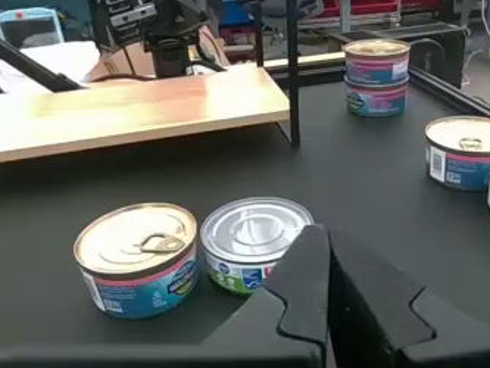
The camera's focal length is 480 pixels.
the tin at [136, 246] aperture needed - 8 cm
